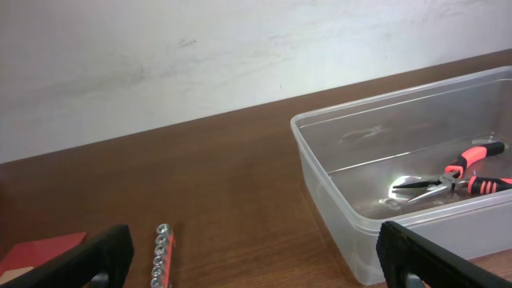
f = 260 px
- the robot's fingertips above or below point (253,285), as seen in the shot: Above.
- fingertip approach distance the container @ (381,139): 25 cm.
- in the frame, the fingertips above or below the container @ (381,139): Below.
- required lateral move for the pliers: Right.
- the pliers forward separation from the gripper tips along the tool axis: 17 cm.
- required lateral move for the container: Right.
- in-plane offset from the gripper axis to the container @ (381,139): Right: 17 cm, down: 8 cm.
